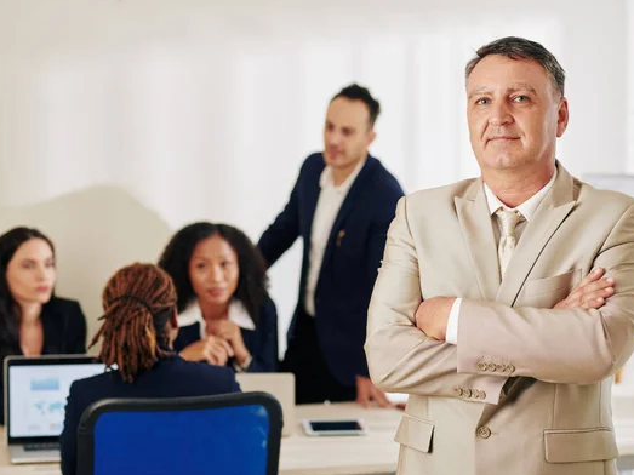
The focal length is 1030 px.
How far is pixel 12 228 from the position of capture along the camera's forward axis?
3738mm

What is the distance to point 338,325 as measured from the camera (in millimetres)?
4026

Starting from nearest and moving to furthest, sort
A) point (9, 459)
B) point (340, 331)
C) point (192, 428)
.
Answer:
1. point (192, 428)
2. point (9, 459)
3. point (340, 331)

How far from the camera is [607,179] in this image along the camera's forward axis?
426 cm

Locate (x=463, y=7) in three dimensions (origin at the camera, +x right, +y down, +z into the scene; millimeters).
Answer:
(623, -976, 4362)

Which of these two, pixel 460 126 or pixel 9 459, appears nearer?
pixel 9 459

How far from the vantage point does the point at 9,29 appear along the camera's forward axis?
147 inches

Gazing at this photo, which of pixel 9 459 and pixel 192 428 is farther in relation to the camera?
pixel 9 459

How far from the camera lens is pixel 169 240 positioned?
3.93m

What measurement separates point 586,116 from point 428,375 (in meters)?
2.85

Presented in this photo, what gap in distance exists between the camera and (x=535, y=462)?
6.34 ft

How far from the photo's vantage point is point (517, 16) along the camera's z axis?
14.6 ft

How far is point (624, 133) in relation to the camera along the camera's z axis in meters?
4.61

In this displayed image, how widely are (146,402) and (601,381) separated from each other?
3.29 ft

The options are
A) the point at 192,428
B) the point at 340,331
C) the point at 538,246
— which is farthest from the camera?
the point at 340,331

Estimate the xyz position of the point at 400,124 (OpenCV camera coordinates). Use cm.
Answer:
(35, -47, 428)

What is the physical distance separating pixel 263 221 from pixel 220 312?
43 centimetres

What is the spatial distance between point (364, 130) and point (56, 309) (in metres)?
1.39

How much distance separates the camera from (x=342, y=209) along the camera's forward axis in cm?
398

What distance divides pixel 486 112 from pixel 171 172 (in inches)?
83.4

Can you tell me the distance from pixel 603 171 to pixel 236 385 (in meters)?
2.49

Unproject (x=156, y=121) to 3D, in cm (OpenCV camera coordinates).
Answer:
(-61, -44, 394)

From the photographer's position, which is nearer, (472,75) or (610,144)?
(472,75)
